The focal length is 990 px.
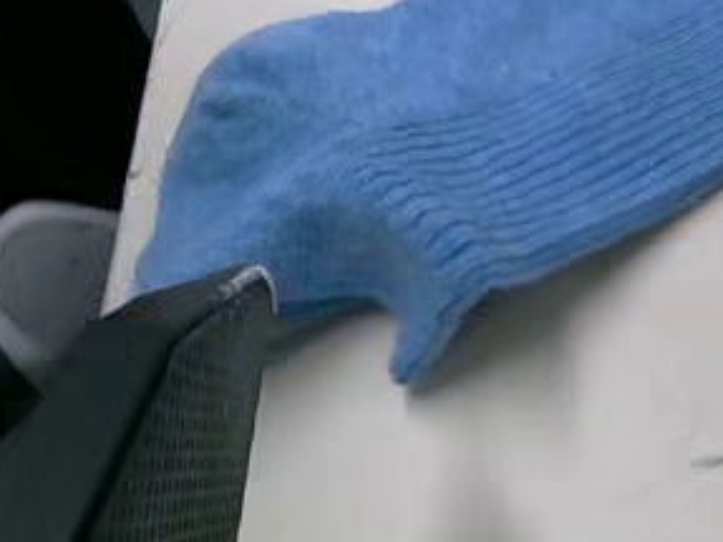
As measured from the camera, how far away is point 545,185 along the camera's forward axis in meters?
0.157

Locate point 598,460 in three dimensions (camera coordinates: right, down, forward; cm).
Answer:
(3.3, 2.6, 13.7)

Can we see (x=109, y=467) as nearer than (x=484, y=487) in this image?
Yes

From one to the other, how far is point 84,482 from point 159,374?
1.1cm

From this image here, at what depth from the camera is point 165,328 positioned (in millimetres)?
81

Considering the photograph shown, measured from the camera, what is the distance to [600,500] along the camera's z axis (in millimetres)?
134

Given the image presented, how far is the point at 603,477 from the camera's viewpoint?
135 millimetres

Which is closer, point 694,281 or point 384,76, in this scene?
point 694,281

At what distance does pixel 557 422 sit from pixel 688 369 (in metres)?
0.020

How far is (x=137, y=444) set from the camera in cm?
7.0

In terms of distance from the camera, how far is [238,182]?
0.182 meters

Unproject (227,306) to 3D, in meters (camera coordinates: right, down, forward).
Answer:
(-0.012, 0.003, 0.092)

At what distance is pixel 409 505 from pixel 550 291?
0.039 m

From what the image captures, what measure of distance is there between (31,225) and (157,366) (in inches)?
11.78

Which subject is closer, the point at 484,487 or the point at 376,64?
the point at 484,487

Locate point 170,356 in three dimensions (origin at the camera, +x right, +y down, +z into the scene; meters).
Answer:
(-0.014, 0.006, 0.077)

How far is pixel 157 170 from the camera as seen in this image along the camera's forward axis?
204mm

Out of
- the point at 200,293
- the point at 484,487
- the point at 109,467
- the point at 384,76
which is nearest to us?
the point at 109,467

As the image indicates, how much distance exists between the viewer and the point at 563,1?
0.180 metres

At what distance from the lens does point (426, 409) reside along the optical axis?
15.1cm

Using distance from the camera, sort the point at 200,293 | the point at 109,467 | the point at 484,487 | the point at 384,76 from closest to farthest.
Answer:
1. the point at 109,467
2. the point at 200,293
3. the point at 484,487
4. the point at 384,76

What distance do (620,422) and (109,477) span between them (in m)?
0.089
